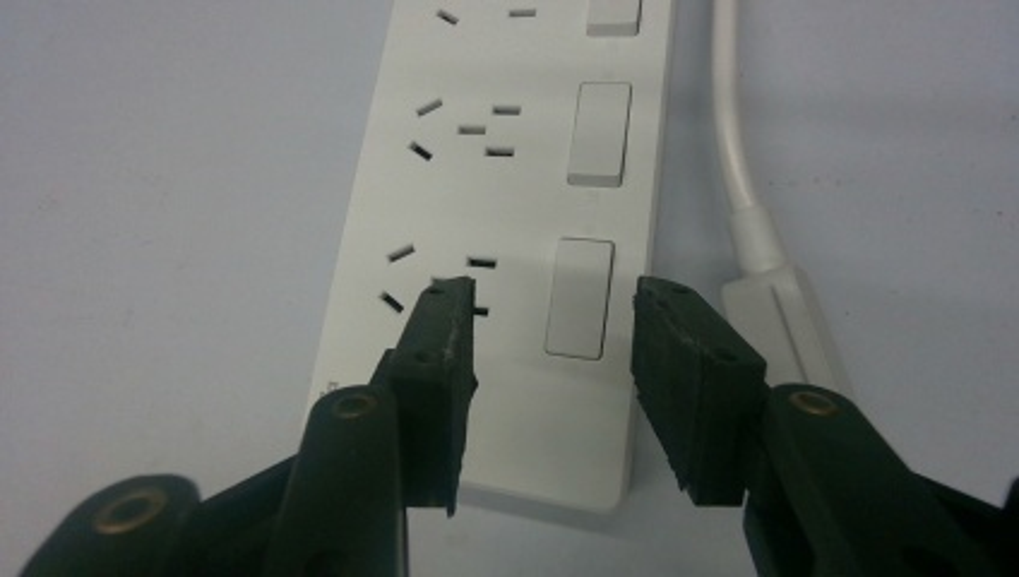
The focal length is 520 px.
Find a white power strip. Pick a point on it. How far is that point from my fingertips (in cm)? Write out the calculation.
Where the fingertips would meet: at (549, 318), depth ≈ 11.2 cm
White power strip: at (503, 198), depth ≈ 14.0 cm
Ahead = object depth - fingertip depth = 14.0 - 11.2 = 2.8 cm
Right of the fingertips ≈ -1.0 cm
Down from the fingertips ≈ -3.0 cm
Distance = sqrt(ahead^2 + right^2 + down^2) = sqrt(2.8^2 + (-1.0)^2 + (-3.0)^2) = 4.2 cm
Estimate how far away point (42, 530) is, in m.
0.178
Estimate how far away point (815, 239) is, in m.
0.143
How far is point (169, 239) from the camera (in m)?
0.194
